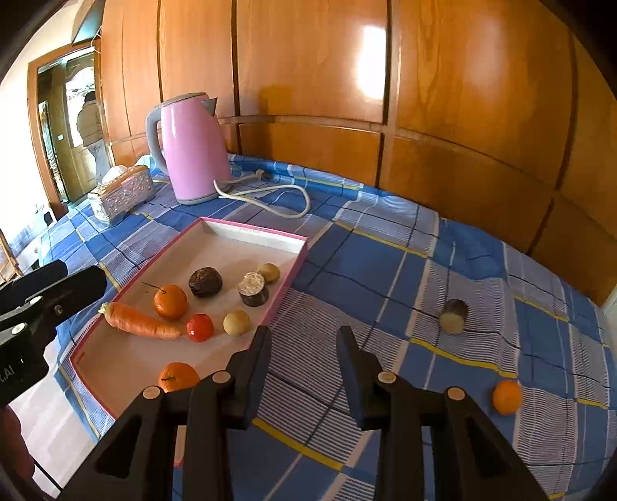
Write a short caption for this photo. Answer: Robot gripper over a table with a tray of toy-like produce
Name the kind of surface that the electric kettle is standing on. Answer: A table covered with a checked cloth
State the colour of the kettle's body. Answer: The kettle's body is pink.
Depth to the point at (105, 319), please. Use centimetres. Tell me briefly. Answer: The camera is 20.8 cm from the point at (105, 319).
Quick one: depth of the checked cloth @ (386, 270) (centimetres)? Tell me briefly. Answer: Estimated at 32.1 cm.
